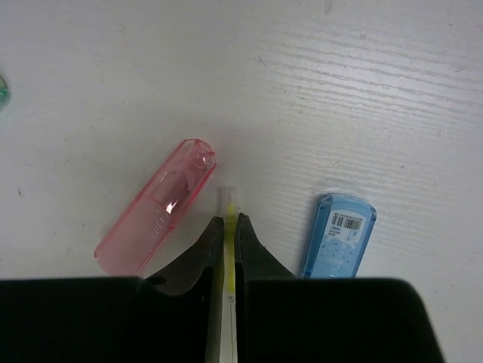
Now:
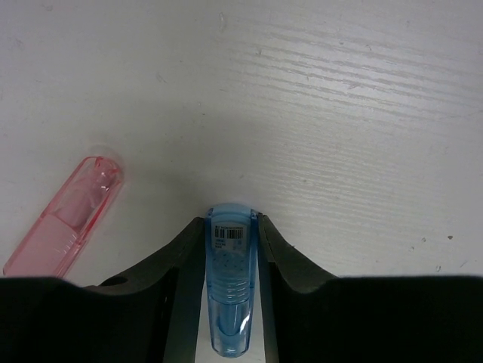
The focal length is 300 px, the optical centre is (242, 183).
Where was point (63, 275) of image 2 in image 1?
[150, 259]
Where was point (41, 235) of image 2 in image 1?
[134, 217]
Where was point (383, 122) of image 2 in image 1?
out of view
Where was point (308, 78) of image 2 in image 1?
[412, 61]
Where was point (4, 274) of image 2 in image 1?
[94, 256]
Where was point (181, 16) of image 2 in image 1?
out of view
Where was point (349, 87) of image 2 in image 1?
[455, 70]
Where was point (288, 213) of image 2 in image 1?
[383, 200]
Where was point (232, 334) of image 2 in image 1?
hidden
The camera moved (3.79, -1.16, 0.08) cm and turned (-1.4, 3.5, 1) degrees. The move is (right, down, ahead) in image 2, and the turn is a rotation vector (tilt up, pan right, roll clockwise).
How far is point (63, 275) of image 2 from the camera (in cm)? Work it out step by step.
Match in image 1: (150, 259)
Lens distortion: small
Corrected for the turn = (150, 259) rotated by (1.4, -3.5, -1) degrees = (131, 255)
Disparity in x = 131 - 63 = 68 px
Pixels from centre = 131 - 242 = -111 px
Depth = (focal length * move right - pixels from centre * move ahead) / disparity = (300 * 3.79 - (-111) * 0.08) / 68 = (1137 - (-8.88)) / 68 = 1145.88 / 68 = 16.9 cm
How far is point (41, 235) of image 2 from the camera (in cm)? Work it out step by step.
Match in image 1: (134, 217)
Lens distortion: small
Corrected for the turn = (134, 217) rotated by (1.4, -3.5, -1) degrees = (114, 212)
Disparity in x = 114 - 41 = 73 px
Pixels from centre = 114 - 242 = -128 px
Depth = (focal length * move right - pixels from centre * move ahead) / disparity = (300 * 3.79 - (-128) * 0.08) / 73 = (1137 - (-10.24)) / 73 = 1147.24 / 73 = 15.7 cm
